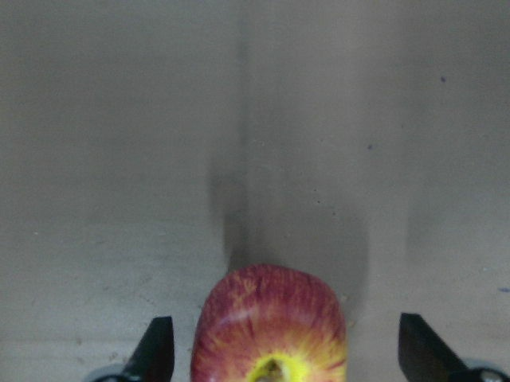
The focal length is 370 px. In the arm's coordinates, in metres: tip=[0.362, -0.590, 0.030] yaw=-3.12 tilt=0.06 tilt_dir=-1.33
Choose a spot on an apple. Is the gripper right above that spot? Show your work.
Apple: pixel (272, 325)
Going straight down, the gripper lands at: (284, 326)
Error right in the image ≈ -0.006 m
Error up in the image ≈ 0.013 m
Image right, in the arm's axes = (cos(yaw), sin(yaw)) = (cos(-3.12), sin(-3.12)) = (-1.000, -0.022)
Image up, in the arm's axes = (-sin(yaw), cos(yaw)) = (0.022, -1.000)
Move = error right × image right + error up × image up = -0.006 × (-1.000, -0.022) + 0.013 × (0.022, -1.000) = (0.006, -0.013) m
Target = tip + move = (0.362, -0.590) + (0.006, -0.013) = (0.368, -0.603) m
Distance to move = √(0.006² + (-0.013)²) = 0.014 m
Lined up (within 0.02 m)? 0.014 < 0.02, so yes
